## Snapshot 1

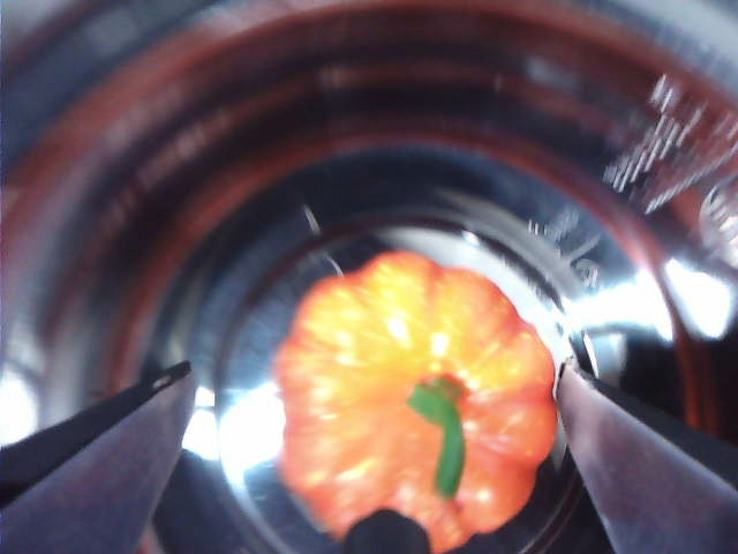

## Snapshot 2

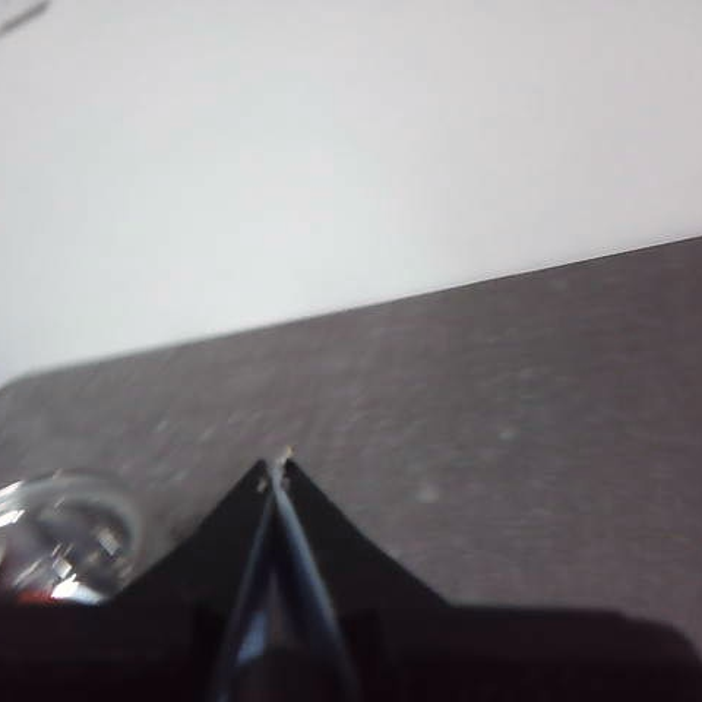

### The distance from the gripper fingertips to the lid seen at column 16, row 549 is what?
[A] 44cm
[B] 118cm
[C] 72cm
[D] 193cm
A

